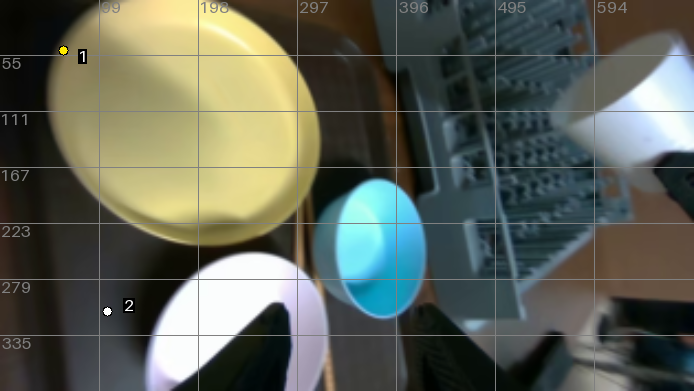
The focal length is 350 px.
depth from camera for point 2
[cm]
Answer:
22.1
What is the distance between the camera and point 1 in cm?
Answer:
20.5
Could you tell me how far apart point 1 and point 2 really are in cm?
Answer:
16.0
